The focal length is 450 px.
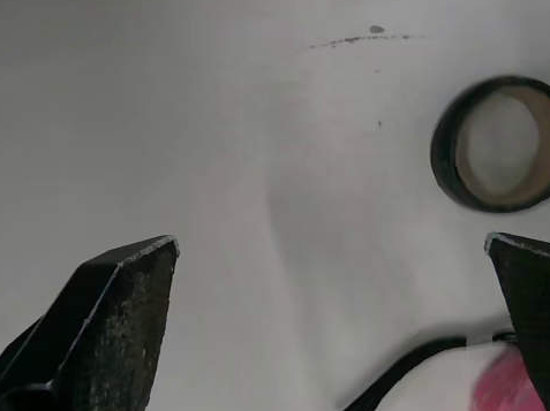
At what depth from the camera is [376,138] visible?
0.467 ft

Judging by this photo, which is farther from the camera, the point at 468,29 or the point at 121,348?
the point at 468,29

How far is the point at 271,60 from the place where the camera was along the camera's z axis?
0.451 feet

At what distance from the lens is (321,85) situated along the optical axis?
13.9 centimetres

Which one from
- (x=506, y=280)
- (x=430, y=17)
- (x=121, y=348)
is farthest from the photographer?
(x=430, y=17)

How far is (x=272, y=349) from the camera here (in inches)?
5.83

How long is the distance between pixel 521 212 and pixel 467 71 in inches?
1.95

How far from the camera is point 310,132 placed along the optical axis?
5.56 inches

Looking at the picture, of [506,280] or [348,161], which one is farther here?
[348,161]

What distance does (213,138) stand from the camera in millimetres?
139

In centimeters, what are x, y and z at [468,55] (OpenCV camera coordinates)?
(6.0, -4.7, 14.0)

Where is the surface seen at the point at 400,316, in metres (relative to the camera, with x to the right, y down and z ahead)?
(0.042, 0.037, 0.150)

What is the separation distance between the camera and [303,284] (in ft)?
0.48

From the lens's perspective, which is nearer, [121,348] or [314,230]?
[121,348]

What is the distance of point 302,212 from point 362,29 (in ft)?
0.19

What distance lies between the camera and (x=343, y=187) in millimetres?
144

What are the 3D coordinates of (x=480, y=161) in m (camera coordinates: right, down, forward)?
(0.066, -0.014, 0.144)

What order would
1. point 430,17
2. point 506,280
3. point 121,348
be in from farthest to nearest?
1. point 430,17
2. point 506,280
3. point 121,348

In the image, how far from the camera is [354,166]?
0.470 ft

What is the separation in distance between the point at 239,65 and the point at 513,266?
0.09 meters

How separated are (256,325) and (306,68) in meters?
0.08

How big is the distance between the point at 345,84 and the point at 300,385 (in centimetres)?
9.9

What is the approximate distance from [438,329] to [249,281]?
6.7 centimetres
